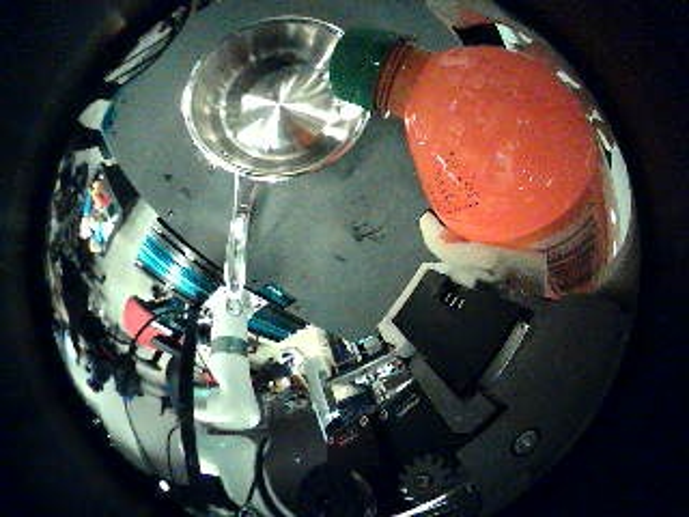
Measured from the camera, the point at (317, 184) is 24.9 centimeters away.
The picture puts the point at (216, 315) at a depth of 34.6 centimeters.
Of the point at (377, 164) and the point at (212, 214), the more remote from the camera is the point at (377, 164).
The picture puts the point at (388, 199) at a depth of 30.5 centimeters.
